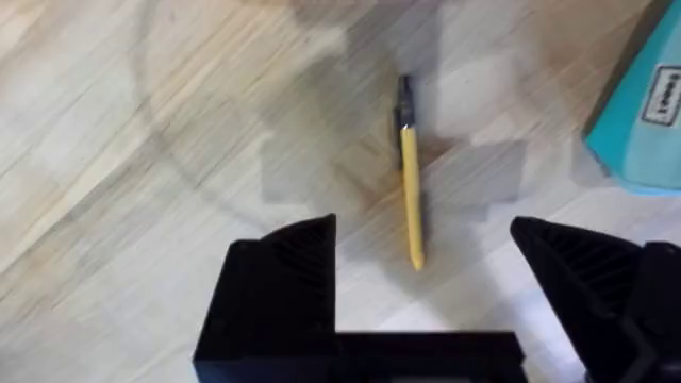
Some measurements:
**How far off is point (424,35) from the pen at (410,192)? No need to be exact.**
0.10 m

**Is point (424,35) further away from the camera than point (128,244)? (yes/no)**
no

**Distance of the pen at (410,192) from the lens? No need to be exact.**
0.27 m

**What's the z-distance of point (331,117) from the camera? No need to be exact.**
0.26 m

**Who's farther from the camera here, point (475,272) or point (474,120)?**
point (475,272)

